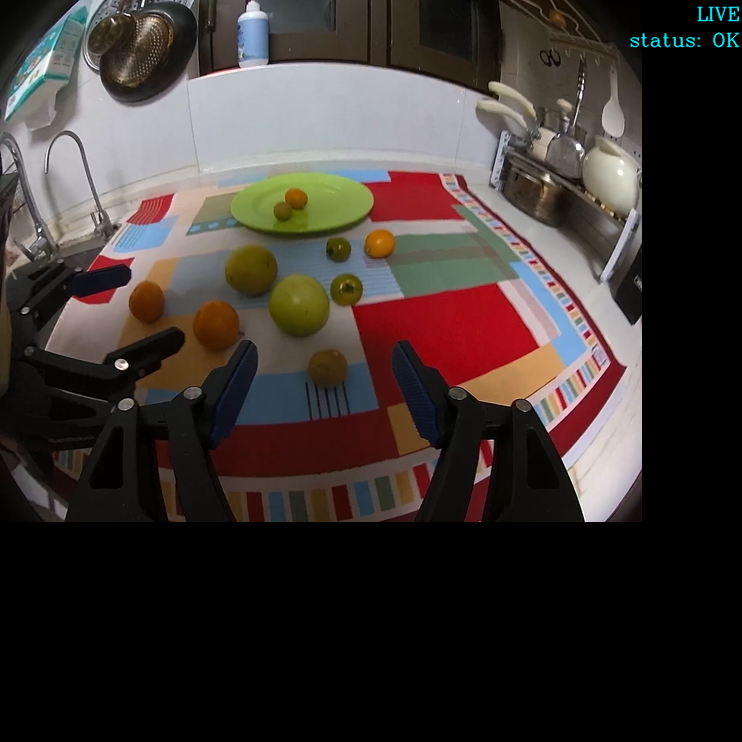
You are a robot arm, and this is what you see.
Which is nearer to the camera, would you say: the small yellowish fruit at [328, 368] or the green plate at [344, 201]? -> the small yellowish fruit
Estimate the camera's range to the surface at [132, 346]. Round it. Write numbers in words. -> nine centimetres
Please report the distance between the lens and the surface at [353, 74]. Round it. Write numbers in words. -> thirty-five centimetres
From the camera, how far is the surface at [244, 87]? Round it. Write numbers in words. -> thirty-four centimetres
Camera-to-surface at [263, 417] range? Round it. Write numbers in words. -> fifteen centimetres
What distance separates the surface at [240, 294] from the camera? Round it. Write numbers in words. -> twenty-four centimetres
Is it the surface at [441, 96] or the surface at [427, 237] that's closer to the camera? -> the surface at [427, 237]
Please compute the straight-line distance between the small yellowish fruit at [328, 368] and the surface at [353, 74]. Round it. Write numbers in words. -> forty-nine centimetres
